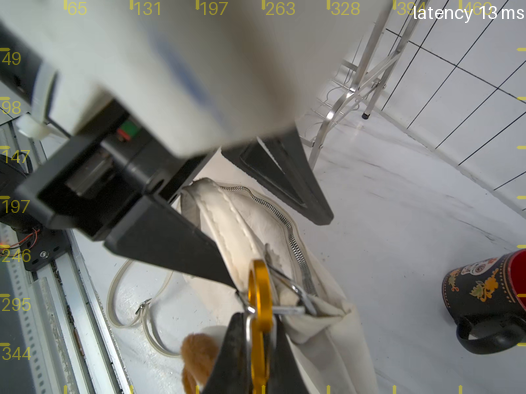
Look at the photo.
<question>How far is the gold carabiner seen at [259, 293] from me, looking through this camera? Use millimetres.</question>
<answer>The depth is 85 mm.</answer>
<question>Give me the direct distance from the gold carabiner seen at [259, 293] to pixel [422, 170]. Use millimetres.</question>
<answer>About 532 mm apart.</answer>
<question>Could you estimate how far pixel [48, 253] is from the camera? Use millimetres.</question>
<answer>Estimated at 371 mm.</answer>
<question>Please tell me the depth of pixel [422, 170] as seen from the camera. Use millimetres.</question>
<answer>484 mm, roughly.</answer>
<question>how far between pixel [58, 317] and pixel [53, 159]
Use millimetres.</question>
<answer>Close to 423 mm.</answer>
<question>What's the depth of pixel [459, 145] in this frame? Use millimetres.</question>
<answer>Its depth is about 499 mm.</answer>
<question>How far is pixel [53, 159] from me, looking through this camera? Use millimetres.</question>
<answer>Close to 65 mm.</answer>
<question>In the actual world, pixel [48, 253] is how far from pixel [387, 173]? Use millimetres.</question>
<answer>663 mm or so.</answer>
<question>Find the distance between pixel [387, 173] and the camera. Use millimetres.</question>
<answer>The depth is 479 mm.</answer>
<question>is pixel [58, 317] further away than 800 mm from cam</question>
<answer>no</answer>
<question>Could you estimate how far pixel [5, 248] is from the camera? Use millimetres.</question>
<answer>Maybe 363 mm.</answer>
